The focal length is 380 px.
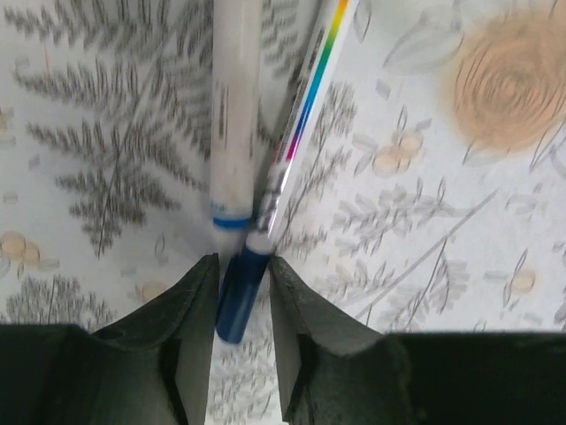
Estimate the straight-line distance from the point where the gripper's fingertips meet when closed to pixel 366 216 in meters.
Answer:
0.051

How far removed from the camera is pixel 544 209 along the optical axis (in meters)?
0.152

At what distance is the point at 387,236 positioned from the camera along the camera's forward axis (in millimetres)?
152

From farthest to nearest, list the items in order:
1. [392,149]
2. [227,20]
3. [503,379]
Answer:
1. [392,149]
2. [227,20]
3. [503,379]

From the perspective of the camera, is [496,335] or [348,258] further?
[348,258]

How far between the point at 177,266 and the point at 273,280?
4.5cm

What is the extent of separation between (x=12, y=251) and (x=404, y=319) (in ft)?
0.539

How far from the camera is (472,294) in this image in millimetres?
162

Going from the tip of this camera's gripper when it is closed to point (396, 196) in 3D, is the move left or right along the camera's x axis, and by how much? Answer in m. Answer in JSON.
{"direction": "right", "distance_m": 0.058}

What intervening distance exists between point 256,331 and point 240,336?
0.010m

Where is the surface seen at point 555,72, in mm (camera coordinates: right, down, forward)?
(92, -47, 136)

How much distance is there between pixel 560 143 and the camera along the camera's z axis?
0.144m

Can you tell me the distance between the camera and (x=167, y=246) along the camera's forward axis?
0.485 ft

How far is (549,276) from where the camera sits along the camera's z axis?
161mm

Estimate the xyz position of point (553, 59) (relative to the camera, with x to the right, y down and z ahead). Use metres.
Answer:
(0.090, -0.051, 0.135)

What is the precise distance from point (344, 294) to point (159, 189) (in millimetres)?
85

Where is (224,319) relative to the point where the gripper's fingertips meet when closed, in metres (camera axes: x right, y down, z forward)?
(-0.008, 0.022, 0.000)

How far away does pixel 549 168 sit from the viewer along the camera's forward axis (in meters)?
0.147

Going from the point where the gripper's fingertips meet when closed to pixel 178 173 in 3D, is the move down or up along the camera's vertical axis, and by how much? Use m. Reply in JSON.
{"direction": "up", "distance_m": 0.035}

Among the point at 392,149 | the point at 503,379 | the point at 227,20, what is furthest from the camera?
the point at 392,149

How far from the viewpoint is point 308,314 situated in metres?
0.087

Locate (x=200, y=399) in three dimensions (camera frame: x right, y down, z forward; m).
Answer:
(-0.022, 0.050, 0.099)

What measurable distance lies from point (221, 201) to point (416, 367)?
0.105m

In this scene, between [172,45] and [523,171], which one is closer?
[172,45]

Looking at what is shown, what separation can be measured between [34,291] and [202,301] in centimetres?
10.0

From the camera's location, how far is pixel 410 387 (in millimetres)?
32

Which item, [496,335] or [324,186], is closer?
[496,335]
